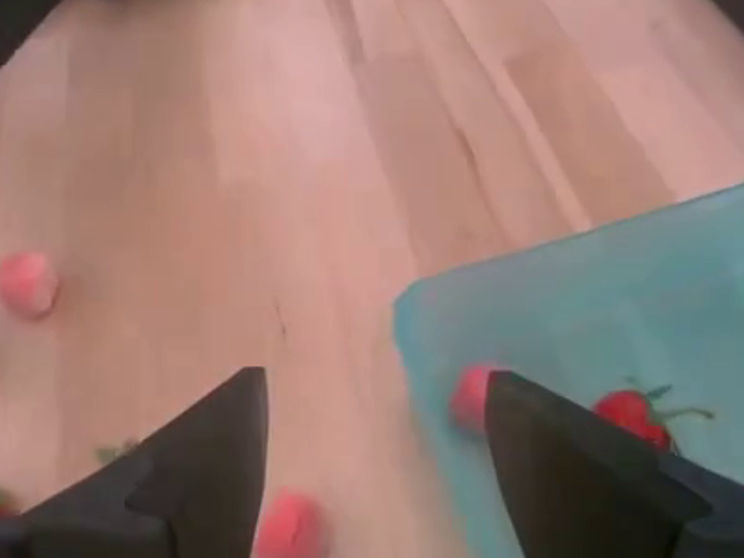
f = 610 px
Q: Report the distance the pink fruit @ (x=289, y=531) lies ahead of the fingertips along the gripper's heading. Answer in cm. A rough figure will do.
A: Along the gripper's pointing direction, the pink fruit @ (x=289, y=531) lies ahead of the fingertips by 9 centimeters.
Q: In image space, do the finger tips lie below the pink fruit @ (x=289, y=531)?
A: No.
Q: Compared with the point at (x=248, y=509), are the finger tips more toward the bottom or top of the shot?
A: The finger tips are nearer the top of the shot than the point at (x=248, y=509).
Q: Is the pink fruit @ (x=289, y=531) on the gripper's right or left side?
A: Measured against the claw, the pink fruit @ (x=289, y=531) lies left.
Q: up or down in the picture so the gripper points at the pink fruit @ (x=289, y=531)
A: As shown by the wrist cam, the gripper reaches the pink fruit @ (x=289, y=531) in aim by moving down.
